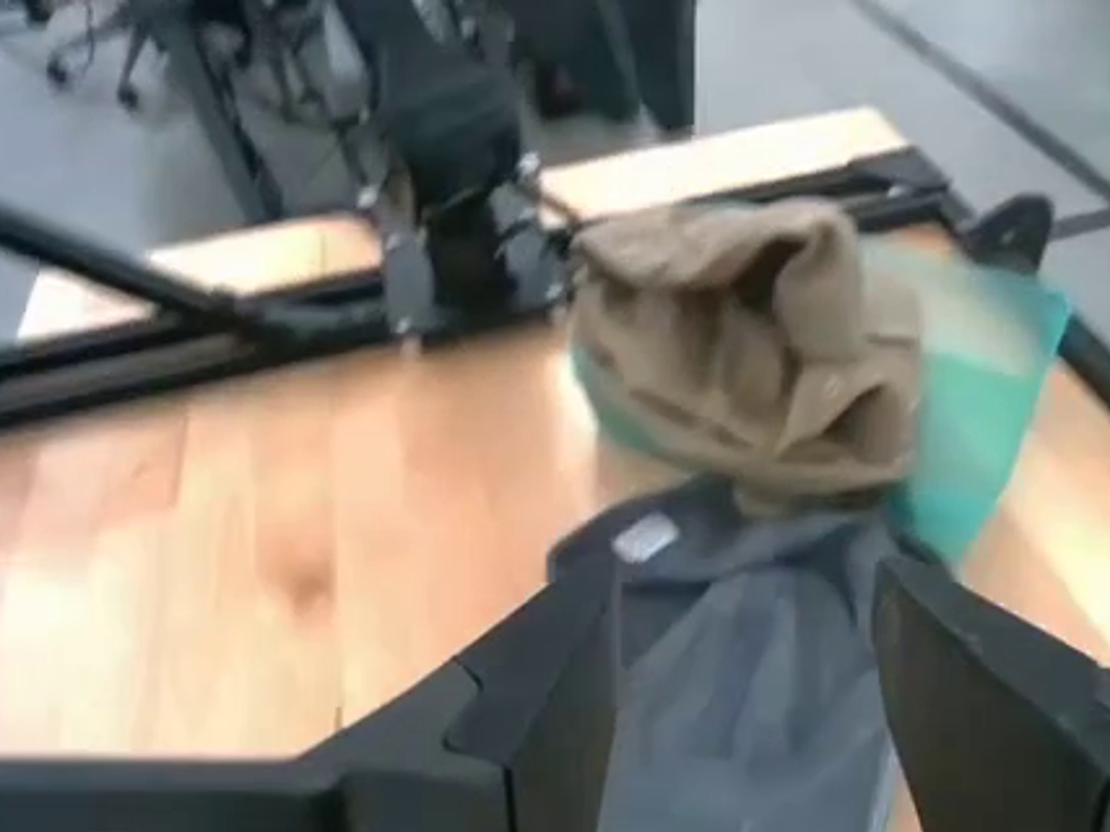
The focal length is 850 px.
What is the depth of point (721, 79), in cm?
273.7
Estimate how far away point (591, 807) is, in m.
0.089
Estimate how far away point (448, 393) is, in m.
0.589
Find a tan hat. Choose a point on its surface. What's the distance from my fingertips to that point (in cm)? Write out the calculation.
Where the fingertips would meet: pixel (752, 608), depth ≈ 10.9 cm
Tan hat: pixel (742, 336), depth ≈ 44.0 cm
Forward = object depth - fingertip depth = 44.0 - 10.9 = 33.1 cm
Right of the fingertips ≈ 2.7 cm
Down from the fingertips ≈ -8.4 cm
Total distance = √(forward² + right² + down²) = √(33.1² + 2.7² + (-8.4)²) = 34.3 cm
